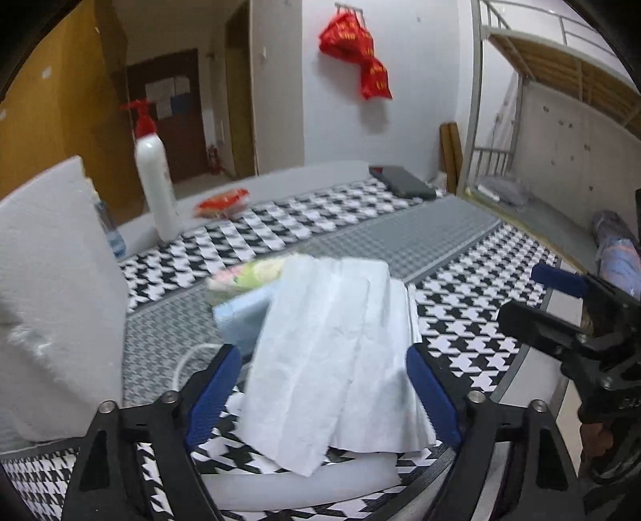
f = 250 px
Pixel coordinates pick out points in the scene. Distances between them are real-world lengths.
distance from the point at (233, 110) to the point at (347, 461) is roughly 286.9 cm
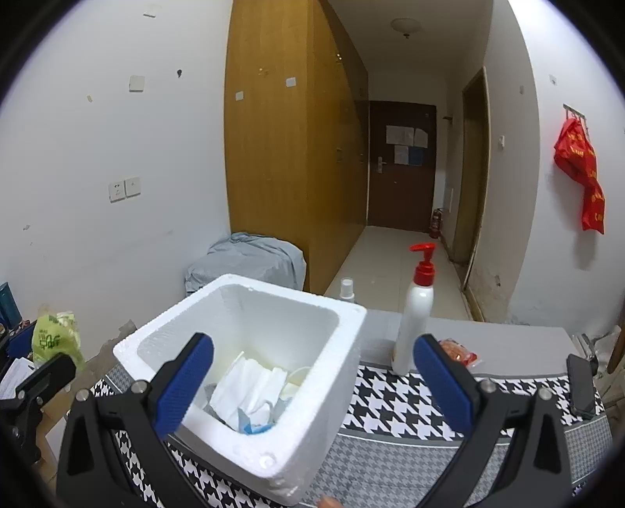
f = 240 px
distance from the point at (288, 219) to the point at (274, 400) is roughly 129.5 cm
